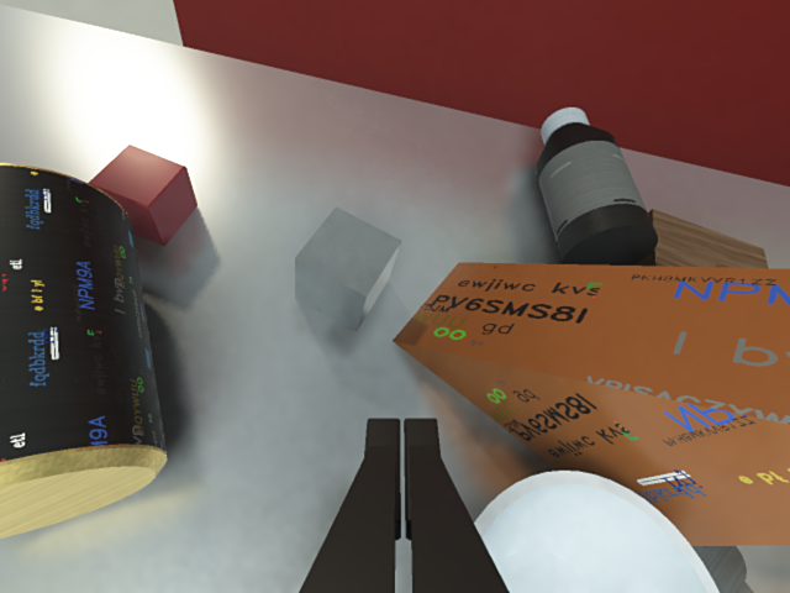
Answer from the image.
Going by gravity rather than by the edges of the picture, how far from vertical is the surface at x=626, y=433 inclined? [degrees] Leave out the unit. 0
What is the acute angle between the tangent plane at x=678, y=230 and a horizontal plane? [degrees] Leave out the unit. 0
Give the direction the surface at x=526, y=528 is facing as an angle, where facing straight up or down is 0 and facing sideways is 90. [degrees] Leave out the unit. 55
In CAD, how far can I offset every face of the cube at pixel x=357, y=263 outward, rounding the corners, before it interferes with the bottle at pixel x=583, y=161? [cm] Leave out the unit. 10.0
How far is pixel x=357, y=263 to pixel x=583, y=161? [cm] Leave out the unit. 15.1
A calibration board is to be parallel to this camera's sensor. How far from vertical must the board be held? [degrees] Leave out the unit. 58
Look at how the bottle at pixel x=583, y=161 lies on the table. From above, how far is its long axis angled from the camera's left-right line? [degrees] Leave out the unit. 87
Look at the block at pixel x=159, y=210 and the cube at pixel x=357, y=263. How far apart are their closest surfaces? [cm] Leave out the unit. 7.1
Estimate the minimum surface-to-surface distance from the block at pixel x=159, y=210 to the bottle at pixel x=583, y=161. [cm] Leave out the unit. 20.4
